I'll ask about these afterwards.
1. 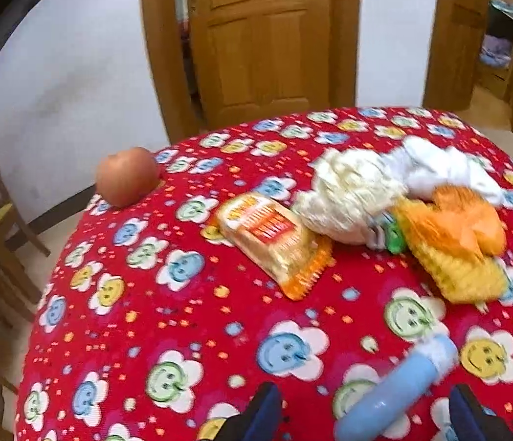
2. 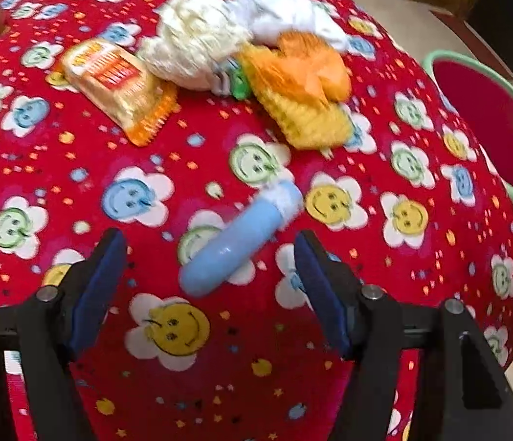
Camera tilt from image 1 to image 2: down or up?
Down
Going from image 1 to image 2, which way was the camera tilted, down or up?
Down
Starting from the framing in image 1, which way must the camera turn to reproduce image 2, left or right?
Right
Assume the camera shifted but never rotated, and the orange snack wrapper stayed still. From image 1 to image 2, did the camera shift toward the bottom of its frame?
Yes
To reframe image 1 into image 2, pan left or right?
Right
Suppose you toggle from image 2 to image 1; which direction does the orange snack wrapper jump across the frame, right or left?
Right
